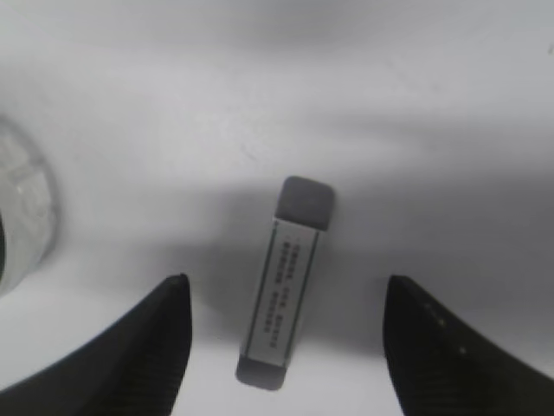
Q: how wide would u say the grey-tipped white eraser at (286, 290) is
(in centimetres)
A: 1.3 centimetres
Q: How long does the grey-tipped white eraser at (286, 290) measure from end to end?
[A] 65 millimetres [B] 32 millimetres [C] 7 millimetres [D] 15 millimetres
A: [A] 65 millimetres
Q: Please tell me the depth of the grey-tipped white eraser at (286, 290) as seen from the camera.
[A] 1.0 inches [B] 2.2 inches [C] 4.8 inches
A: [C] 4.8 inches
